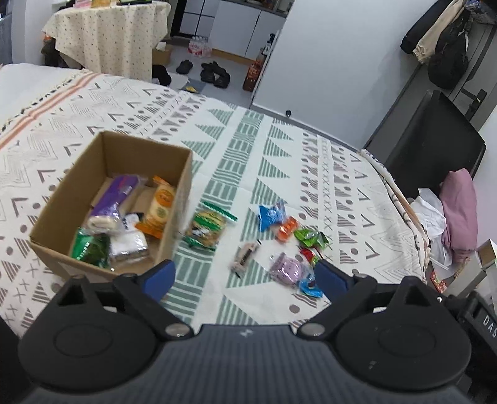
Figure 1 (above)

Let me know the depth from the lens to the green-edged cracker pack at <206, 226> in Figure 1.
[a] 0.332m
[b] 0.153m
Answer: a
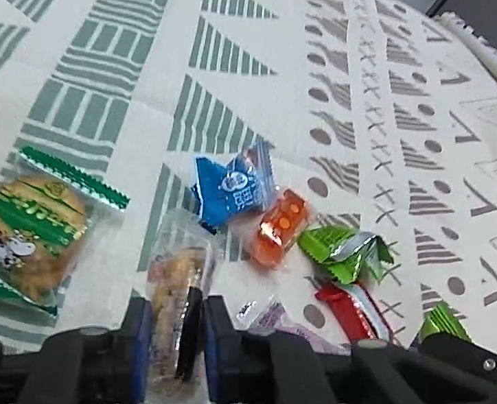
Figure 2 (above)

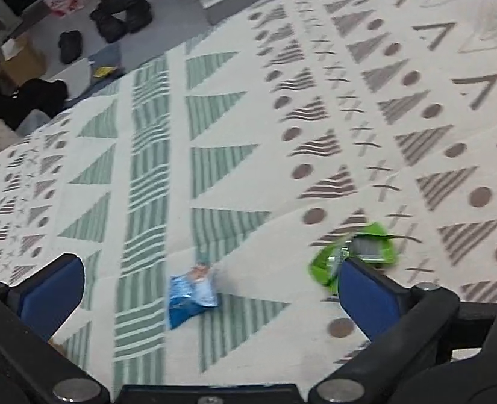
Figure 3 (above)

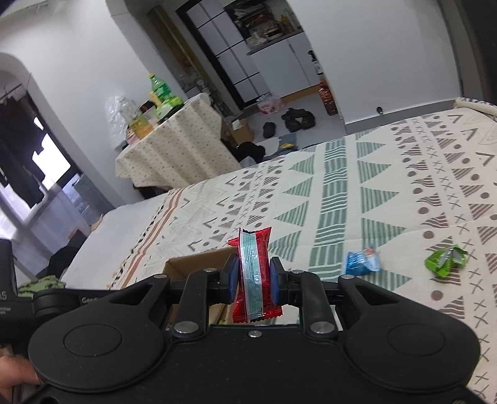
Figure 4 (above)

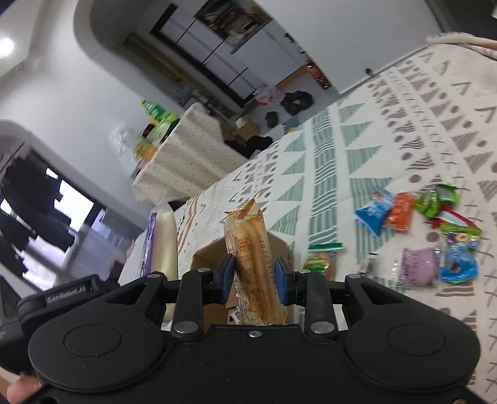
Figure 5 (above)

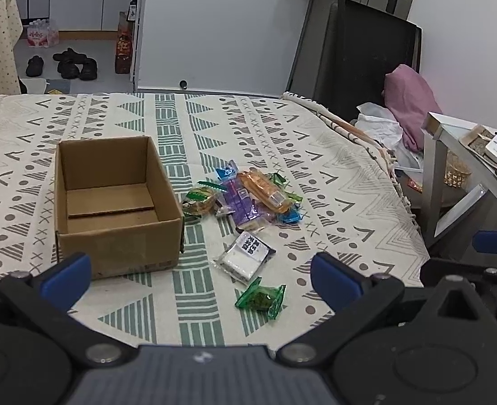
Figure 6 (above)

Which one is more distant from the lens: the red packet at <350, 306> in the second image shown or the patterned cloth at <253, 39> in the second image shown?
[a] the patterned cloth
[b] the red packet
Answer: a
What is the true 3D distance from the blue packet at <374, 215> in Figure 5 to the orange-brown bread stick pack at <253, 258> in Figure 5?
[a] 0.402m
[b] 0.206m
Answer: b
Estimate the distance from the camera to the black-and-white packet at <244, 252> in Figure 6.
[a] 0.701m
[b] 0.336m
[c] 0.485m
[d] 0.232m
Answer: c
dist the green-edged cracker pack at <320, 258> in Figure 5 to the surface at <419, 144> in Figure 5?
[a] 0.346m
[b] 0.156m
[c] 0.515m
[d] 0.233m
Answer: d
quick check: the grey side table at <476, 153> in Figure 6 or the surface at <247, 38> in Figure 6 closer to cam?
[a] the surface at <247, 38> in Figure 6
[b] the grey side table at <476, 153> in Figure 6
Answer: b
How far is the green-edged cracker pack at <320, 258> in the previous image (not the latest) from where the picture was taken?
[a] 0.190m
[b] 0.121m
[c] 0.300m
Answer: c
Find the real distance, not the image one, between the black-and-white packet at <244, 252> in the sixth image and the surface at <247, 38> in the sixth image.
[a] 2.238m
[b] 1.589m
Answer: b
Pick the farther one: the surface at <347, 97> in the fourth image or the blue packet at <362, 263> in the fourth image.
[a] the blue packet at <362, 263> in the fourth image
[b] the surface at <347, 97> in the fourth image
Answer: b
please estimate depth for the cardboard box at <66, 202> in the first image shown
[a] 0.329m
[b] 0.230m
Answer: b
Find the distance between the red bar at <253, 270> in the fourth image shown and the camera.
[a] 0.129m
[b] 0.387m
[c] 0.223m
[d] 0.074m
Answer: a
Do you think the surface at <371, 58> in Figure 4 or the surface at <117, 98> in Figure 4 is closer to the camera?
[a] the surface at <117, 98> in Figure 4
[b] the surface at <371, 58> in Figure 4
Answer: b
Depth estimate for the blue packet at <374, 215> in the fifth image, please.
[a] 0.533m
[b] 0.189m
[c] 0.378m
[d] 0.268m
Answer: d
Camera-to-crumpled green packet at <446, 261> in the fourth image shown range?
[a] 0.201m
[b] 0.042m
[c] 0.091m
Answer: a
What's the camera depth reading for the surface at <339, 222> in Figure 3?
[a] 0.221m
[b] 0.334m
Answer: b
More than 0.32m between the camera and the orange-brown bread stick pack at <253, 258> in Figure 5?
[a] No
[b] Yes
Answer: a
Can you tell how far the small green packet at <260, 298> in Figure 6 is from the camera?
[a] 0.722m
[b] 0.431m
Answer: b
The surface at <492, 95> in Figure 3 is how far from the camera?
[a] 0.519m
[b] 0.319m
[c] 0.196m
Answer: b
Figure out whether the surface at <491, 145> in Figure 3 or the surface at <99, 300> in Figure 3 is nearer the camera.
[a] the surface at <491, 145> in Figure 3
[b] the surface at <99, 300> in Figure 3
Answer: a
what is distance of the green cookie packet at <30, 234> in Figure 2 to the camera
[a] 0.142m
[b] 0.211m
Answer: b
